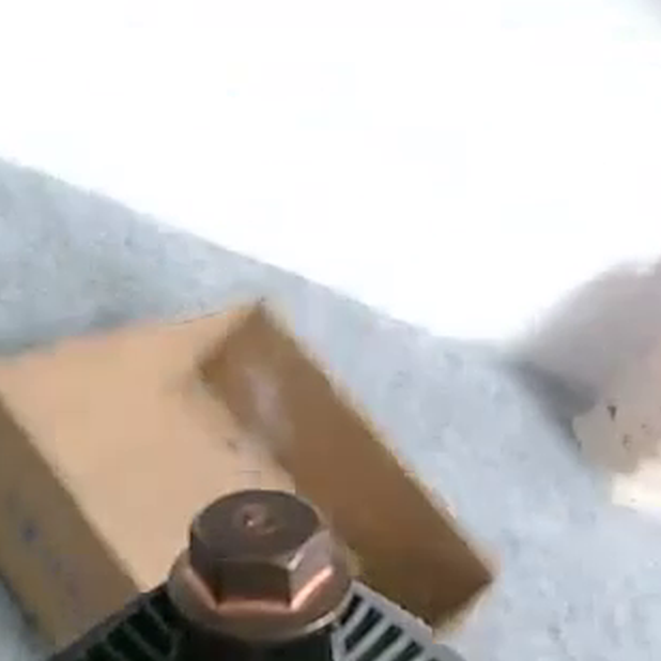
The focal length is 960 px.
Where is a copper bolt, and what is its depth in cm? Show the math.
Pixel: (257, 555)
Endpoints: (189, 542), (348, 595)
Span in the image = √((348 - 189)² + (595 - 542)²) = 168 px
Actual span ≈ 2.0 cm
Depth = focal length × actual span / span in the image = 960 × 2.0 / 168 = 11.4 cm
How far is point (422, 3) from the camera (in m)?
0.454
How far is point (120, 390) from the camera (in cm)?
38.2
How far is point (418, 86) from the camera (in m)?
0.487
